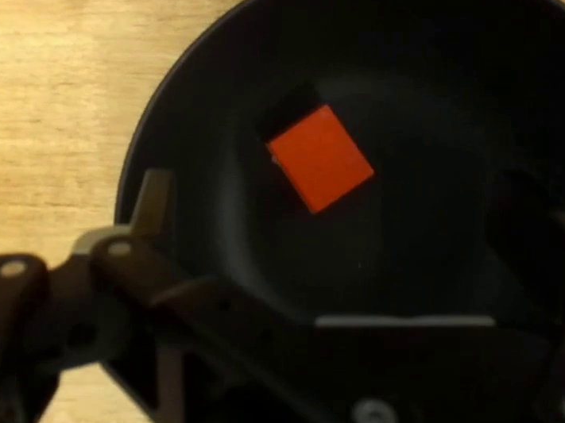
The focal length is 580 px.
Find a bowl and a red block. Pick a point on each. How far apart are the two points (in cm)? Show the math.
Bowl: pixel (439, 24), depth ≈ 20.0 cm
Red block: pixel (321, 160), depth ≈ 22.0 cm
Difference across the image ≈ 6.1 cm
Depth difference = 22.0 − 20.0 = 2.0 cm
Total distance = √(difference across the image² + depth difference²) = √(6.1² + 2.0²) = 6.4 cm
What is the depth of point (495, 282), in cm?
22.6
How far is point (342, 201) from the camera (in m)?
0.237
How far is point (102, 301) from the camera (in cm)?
11.1
